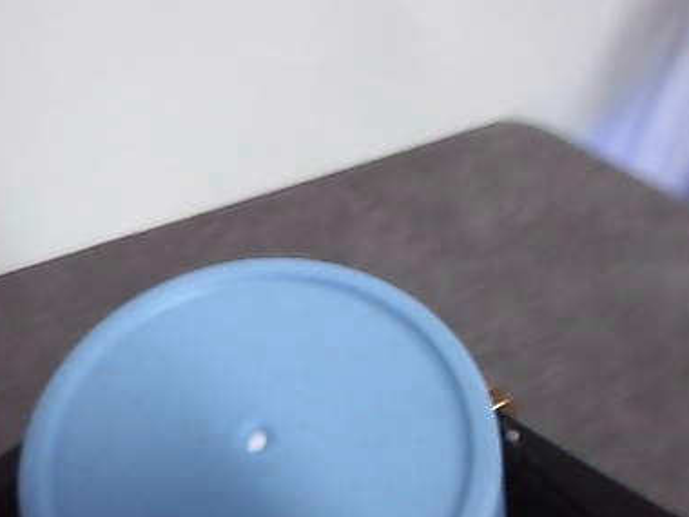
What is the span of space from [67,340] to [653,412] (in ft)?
1.563

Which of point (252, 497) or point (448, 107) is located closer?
point (252, 497)

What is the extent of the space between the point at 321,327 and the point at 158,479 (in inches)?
1.09

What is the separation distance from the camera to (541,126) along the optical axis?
1075 millimetres

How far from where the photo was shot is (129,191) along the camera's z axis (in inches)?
29.83

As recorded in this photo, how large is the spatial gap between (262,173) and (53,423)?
765 millimetres

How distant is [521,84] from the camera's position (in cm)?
104.8

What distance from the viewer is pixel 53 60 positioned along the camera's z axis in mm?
642

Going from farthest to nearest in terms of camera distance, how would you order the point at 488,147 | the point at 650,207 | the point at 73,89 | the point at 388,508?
the point at 488,147, the point at 650,207, the point at 73,89, the point at 388,508

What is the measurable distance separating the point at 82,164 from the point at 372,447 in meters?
0.666

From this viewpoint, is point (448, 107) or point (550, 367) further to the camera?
point (448, 107)

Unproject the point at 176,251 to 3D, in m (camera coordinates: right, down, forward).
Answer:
(-0.161, -0.007, 0.782)

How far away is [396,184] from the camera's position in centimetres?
92.7

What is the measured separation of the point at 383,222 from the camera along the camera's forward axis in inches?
33.80

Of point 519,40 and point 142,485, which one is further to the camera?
point 519,40

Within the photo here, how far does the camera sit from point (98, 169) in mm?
725

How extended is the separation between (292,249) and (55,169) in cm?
23.7

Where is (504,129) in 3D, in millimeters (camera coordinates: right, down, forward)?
(200, -162, 1057)

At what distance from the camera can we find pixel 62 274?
732 mm

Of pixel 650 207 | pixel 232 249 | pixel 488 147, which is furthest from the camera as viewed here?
pixel 488 147

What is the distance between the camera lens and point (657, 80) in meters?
1.254

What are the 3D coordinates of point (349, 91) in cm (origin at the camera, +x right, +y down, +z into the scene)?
(0.4, -17.5, 86.9)

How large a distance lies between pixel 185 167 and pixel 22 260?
6.89 inches
